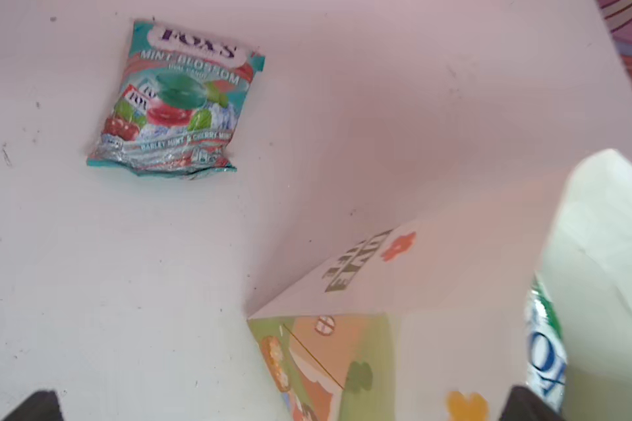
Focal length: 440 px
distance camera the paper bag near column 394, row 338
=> The depth is 20.8 cm.
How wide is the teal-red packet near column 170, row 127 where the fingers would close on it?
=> About 11.1 cm, judging by the image.
